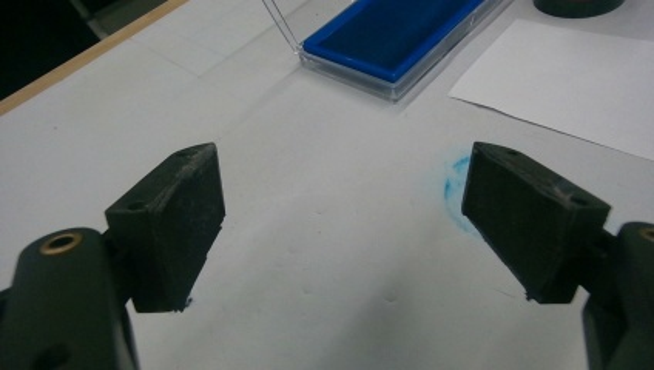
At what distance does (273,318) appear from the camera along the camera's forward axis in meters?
0.142

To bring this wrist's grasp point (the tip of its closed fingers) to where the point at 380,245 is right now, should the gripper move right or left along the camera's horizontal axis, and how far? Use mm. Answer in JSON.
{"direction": "right", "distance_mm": 19}

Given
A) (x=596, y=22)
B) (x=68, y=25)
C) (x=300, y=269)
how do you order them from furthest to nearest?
1. (x=68, y=25)
2. (x=596, y=22)
3. (x=300, y=269)

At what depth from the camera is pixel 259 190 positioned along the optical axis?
0.186 m

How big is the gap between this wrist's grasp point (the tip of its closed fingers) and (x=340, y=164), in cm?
7.8

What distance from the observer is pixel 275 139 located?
8.24 inches

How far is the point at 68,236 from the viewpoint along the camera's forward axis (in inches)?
2.67

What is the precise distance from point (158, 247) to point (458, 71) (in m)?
0.200

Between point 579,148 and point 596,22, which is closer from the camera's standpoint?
point 579,148

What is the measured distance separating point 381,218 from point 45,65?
181.5 cm

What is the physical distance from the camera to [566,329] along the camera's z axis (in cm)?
11.7

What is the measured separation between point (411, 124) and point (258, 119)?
100 mm

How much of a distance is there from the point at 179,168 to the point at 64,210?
186mm

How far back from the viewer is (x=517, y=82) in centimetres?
19.1

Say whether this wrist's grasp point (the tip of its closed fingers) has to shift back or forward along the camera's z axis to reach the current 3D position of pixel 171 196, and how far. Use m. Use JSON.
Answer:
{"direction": "back", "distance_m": 0.034}

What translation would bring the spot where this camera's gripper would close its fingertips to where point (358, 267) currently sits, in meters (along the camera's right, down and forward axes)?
(0.009, 0.041, 0.040)

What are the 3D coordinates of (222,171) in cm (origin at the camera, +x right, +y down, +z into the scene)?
(-6.3, -0.8, 20.2)

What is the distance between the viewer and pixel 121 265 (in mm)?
67

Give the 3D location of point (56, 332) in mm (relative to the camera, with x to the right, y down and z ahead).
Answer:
(-38, 21, 47)

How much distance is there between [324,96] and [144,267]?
0.575ft

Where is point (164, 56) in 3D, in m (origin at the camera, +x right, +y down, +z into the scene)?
(-0.154, -0.122, 0.313)

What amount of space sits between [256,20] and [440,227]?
0.267 m

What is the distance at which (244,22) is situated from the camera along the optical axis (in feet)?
1.041

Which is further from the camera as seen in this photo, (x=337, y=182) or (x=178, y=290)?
(x=337, y=182)

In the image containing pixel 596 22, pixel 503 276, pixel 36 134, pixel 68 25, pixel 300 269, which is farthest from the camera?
pixel 68 25

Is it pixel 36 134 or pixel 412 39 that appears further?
pixel 36 134

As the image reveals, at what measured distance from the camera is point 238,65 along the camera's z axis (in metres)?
0.273
